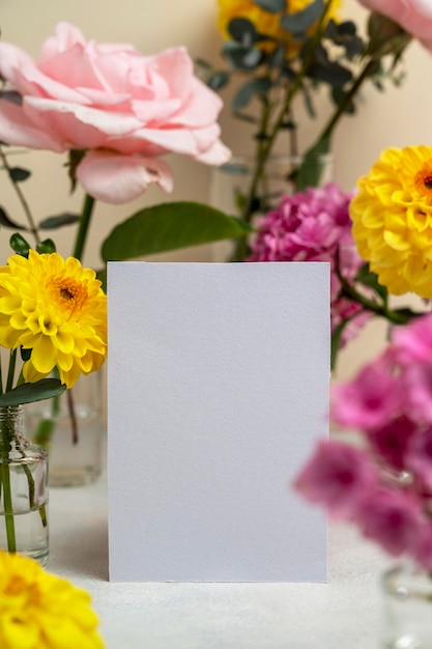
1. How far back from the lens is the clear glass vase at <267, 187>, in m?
0.941 meters.
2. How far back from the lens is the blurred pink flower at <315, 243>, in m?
0.794 meters.
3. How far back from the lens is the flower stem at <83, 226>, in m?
0.838 meters.
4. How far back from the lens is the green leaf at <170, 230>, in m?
0.817 meters.
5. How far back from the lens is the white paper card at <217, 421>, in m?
0.693 meters.
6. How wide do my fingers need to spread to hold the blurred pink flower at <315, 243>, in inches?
3.1 inches.
